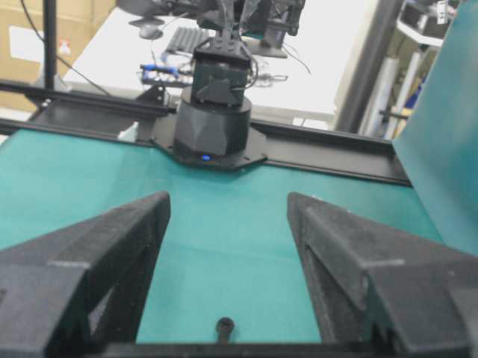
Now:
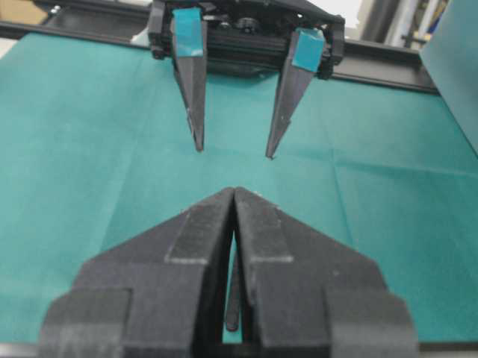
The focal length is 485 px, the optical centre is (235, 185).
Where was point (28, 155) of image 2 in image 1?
hidden
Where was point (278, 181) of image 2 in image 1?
[257, 284]
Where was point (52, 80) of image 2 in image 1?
[40, 180]
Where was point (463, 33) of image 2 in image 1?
[431, 130]
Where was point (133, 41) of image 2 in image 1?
[120, 137]
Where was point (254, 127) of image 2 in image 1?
[234, 225]
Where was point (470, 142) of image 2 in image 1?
[441, 237]
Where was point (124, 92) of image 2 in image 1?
[109, 190]
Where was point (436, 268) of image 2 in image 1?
out of view
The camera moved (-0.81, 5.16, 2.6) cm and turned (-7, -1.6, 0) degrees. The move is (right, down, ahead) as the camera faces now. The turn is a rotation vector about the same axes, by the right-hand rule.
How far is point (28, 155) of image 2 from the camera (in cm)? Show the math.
In image 1: hidden, so can't triangulate
Estimated depth ≈ 53.1 cm
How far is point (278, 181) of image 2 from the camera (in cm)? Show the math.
In image 1: (257, 284)
Lens distortion: small
Corrected for the turn = (257, 284) rotated by (7, 1.6, 0) degrees = (270, 224)
Shift in y = 224 - 181 = 43 px
Pixels from centre = 224 - 185 = 39 px
Depth = (focal length · move down - pixels from centre · move ahead) / shift = (485 · 5.16 - 39 · 2.6) / 43 = (2502.6 - 101.4) / 43 = 2401.2 / 43 = 55.8 cm
